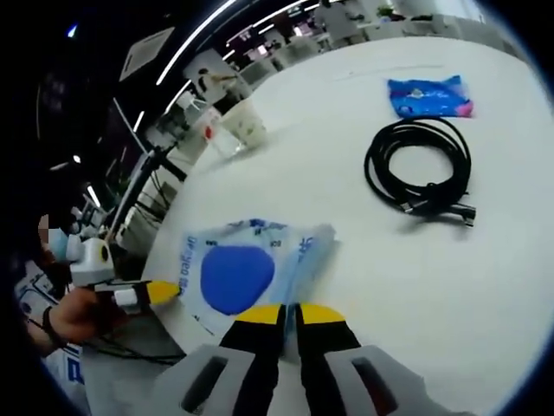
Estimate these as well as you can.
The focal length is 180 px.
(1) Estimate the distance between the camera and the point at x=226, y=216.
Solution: approx. 26.1 centimetres
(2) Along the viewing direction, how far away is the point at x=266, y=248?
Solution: approx. 16.9 centimetres
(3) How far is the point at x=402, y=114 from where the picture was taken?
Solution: approx. 17.3 centimetres
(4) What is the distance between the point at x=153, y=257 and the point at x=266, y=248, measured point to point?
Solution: approx. 38.7 centimetres
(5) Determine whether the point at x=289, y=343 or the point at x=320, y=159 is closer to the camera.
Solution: the point at x=289, y=343
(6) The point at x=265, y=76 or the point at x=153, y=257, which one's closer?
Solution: the point at x=153, y=257
